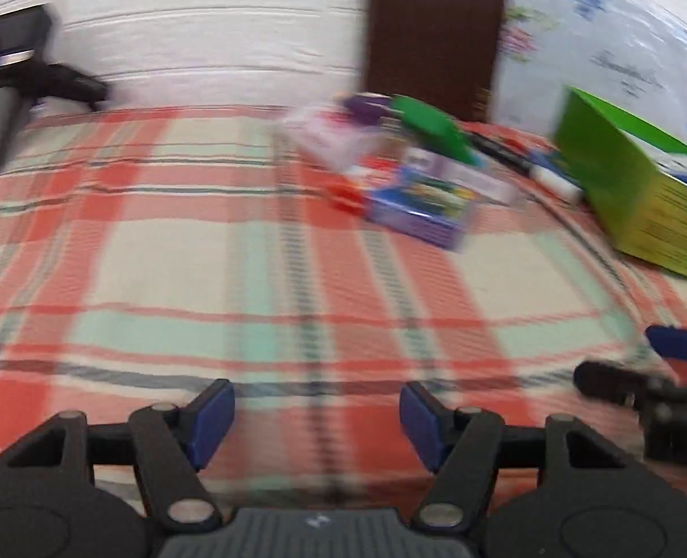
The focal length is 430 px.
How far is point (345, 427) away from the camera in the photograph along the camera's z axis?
0.502 feet

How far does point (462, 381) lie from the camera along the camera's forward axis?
0.18 meters

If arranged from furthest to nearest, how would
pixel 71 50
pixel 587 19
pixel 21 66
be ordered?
pixel 587 19 → pixel 71 50 → pixel 21 66

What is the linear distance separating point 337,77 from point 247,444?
1.476 feet

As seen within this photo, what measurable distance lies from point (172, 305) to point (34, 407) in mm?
81

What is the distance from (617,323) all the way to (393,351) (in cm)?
14.5

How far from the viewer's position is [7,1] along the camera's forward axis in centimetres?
31.1

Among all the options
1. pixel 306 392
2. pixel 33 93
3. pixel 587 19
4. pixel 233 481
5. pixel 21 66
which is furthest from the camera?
pixel 587 19

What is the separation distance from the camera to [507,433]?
94 mm

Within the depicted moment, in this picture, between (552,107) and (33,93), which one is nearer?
(33,93)

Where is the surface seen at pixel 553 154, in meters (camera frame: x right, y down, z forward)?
(0.215, -0.127, 0.384)

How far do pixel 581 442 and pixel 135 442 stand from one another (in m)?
0.10

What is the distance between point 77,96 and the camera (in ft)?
1.20

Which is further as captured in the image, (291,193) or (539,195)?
(539,195)

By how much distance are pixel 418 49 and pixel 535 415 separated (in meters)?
0.43

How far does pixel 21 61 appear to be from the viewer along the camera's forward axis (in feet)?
0.88

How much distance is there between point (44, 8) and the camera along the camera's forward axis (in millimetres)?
275

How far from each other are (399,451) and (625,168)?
0.889 ft

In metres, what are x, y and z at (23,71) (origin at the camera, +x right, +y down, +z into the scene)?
(-0.296, -0.200, 0.280)

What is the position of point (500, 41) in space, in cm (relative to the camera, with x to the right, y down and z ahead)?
(19.7, -29.1, 44.1)

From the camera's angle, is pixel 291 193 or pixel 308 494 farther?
pixel 291 193

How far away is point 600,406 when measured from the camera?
16.9cm

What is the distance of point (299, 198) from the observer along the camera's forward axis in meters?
0.28
